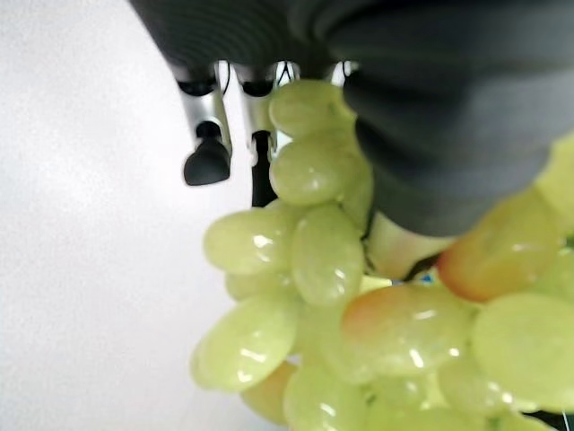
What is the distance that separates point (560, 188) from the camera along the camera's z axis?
7.0 cm

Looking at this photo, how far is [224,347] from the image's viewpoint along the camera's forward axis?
8.1cm

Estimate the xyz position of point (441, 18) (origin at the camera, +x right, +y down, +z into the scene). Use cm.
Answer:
(2.0, -2.9, 3.8)

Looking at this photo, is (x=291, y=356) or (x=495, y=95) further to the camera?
(x=291, y=356)

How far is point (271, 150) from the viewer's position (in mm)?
155

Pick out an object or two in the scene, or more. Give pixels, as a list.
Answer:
- grapes (358, 305)

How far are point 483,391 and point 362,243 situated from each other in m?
0.051

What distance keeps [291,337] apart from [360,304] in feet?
0.081

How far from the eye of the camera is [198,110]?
0.131 metres

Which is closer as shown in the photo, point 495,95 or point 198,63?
point 495,95

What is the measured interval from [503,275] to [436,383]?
3.9 centimetres

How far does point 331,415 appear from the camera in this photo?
3.30 inches

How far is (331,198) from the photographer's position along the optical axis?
9.0cm

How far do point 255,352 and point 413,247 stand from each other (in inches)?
2.04

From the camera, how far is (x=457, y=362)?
0.079 metres

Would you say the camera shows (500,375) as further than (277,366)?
No

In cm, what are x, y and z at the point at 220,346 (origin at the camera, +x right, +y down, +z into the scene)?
(-2.1, 3.3, 8.2)

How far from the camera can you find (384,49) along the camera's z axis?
46 millimetres
